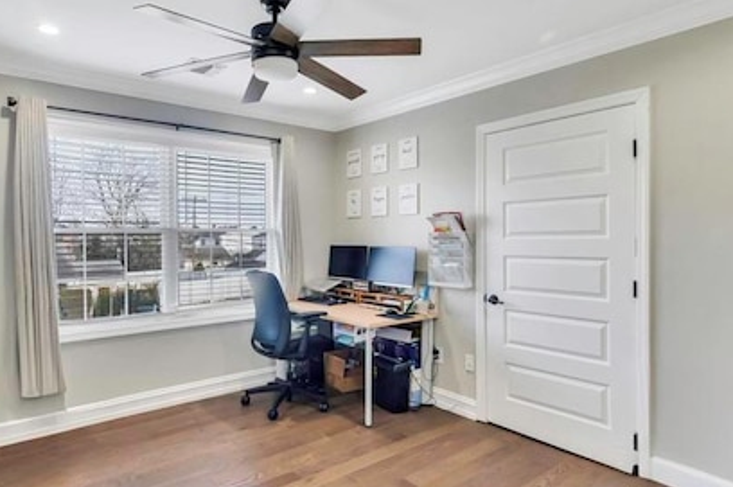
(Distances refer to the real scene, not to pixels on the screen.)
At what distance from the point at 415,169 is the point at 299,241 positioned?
1.23 meters

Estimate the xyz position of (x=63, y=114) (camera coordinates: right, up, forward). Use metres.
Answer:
(-2.14, 0.91, 3.06)

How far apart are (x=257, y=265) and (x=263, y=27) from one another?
8.22ft

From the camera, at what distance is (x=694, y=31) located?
260 centimetres

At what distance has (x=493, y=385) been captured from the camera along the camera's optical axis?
3473mm

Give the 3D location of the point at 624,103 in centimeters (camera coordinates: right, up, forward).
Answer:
(145, 81, 284)

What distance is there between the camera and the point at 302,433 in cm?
319

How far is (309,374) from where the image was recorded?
4136 millimetres

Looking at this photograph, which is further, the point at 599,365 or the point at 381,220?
the point at 381,220

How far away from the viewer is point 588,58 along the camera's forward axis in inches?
117

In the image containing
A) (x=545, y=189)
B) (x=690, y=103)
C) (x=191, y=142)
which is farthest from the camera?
(x=191, y=142)

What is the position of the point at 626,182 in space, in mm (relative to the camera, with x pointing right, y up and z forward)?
(1459, 352, 2840)

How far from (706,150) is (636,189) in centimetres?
36

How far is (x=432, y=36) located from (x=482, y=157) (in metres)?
1.02

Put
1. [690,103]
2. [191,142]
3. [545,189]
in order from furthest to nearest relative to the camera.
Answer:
[191,142] → [545,189] → [690,103]

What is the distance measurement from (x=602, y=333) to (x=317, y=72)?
224 centimetres

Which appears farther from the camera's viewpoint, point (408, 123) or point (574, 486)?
point (408, 123)

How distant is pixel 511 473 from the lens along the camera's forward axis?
2.81 m

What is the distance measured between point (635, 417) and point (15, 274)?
3.88 meters

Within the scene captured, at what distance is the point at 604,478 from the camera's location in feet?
9.14

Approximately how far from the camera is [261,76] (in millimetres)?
2280

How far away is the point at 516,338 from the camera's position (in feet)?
11.0
